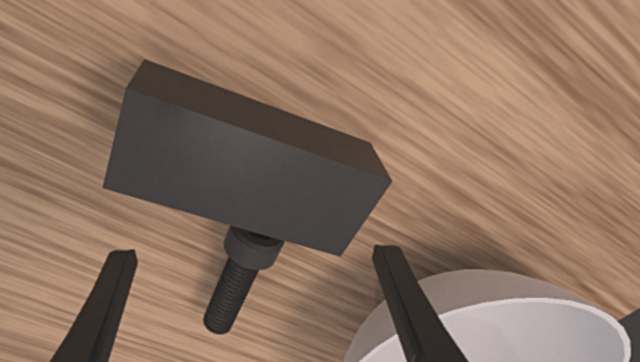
The camera depth at the bolt at <238, 275> is 22cm.
Measured from the camera, the bowl at <501, 344> is 32cm away.
The distance from the camera to the spot at pixel <261, 4> is 17cm.
In this photo, of the spot at pixel <338, 8> and the spot at pixel <432, 91>, the one closer to the camera is the spot at pixel <338, 8>.
In this image, the depth of the spot at pixel <586, 171> is roughly 25cm.
From where the picture was taken, the block at <242, 162> is about 17cm away.
The picture puts the spot at pixel <17, 310> at a depth of 24cm.
